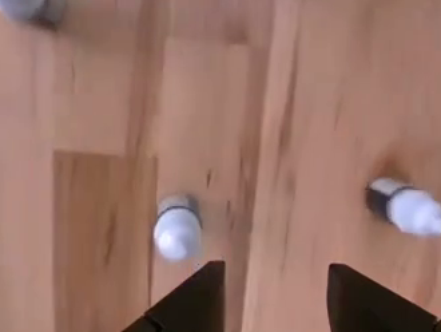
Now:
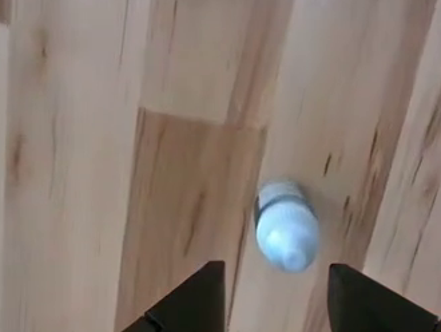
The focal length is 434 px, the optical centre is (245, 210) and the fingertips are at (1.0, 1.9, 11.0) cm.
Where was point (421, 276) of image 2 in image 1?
[294, 259]
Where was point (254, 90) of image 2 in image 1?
[144, 127]
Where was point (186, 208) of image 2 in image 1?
[101, 224]
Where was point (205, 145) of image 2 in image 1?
[110, 174]
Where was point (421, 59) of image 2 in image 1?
[266, 92]
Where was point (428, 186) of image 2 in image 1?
[288, 186]
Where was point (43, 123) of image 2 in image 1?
out of view
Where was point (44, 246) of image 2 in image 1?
out of view
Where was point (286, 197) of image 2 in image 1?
[175, 208]
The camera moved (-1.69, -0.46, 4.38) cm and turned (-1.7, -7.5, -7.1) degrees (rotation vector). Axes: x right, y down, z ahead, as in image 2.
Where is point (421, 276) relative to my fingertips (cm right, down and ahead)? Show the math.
In image 1: (294, 259)
Lens distortion: small
Without the rotation = (294, 259) rotated by (1.7, 7.5, 7.1) degrees = (347, 256)
Disparity in x = 347 − 421 = -74 px
Pixels from centre = 347 − 245 = 102 px
Depth = (focal length × move right − pixels from centre × move ahead) / disparity = (434 × (-1.69) − 102 × 4.38) / (-74) = (-733.46 − 446.76) / (-74) = -1180.22 / (-74) = 15.9 cm
Right of the camera = (x − centre x) × depth / focal length = (421 − 245) × 15.9 / 434 = 6.4 cm
Down from the camera = (y − centre y) × depth / focal length = (276 − 210) × 15.9 / 434 = 2.4 cm
From the fingertips = (right, down, depth) − fingertips = (6.4, 2.4, 15.9) − (1.0, 1.9, 11.0) = (5.4, 0.5, 4.9) cm
Is that point where the fingertips would close? no
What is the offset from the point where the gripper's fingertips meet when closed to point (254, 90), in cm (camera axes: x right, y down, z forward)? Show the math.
In image 1: (144, 127)
Lens distortion: small
Without the rotation = (144, 127) rotated by (1.7, 7.5, 7.1) degrees = (213, 107)
Disparity in x = 213 − 254 = -41 px
Pixels from centre = 213 − 245 = -32 px
Depth = (focal length × move right − pixels from centre × move ahead) / disparity = (434 × (-1.69) − (-32) × 4.38) / (-41) = (-733.46 − (-140.16)) / (-41) = -593.3 / (-41) = 14.5 cm
Right of the camera = (x − centre x) × depth / focal length = (254 − 245) × 14.5 / 434 = 0.3 cm
Down from the camera = (y − centre y) × depth / focal length = (90 − 210) × 14.5 / 434 = -4.0 cm
From the fingertips = (right, down, depth) − fingertips = (0.3, -4.0, 14.5) − (1.0, 1.9, 11.0) = (-0.7, -5.9, 3.5) cm
Is that point where the fingertips would close? no
